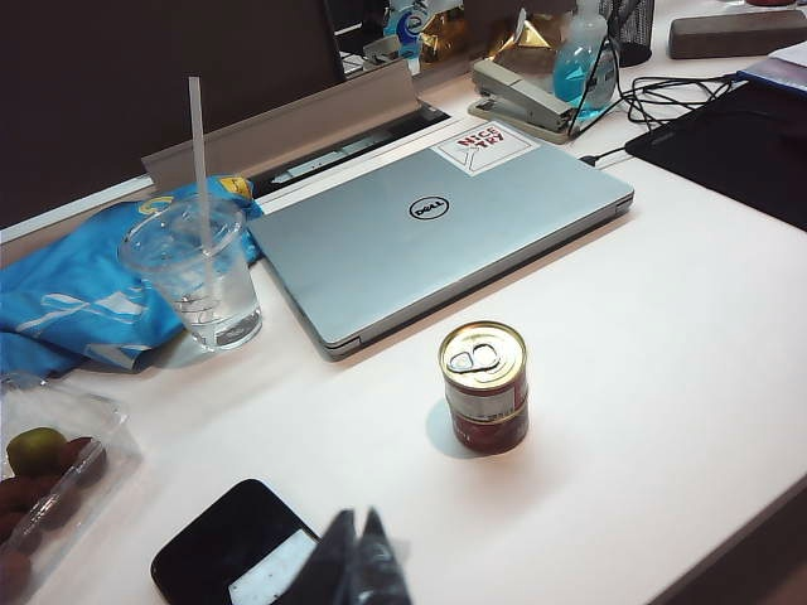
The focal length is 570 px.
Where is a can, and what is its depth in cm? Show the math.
Location: (483, 356)
Opposite edges: (481, 321), (486, 452)
Apparent size = √((486 - 481)² + (452 - 321)²) = 131 px
Real size ≈ 8.7 cm
Depth = focal length × real size / apparent size = 570 × 8.7 / 131 = 37.9 cm
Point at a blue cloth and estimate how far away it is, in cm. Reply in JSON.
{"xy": [73, 305], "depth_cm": 50.7}
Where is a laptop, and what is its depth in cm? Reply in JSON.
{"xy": [385, 246], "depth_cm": 53.4}
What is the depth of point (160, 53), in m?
0.66
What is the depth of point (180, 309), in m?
0.46
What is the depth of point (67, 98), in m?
0.65
